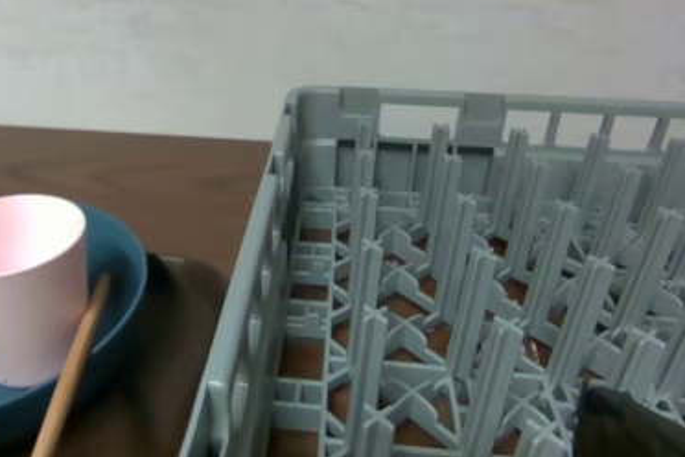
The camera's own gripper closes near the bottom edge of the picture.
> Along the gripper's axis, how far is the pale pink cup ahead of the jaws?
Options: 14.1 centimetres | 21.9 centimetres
21.9 centimetres
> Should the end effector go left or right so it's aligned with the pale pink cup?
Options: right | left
left
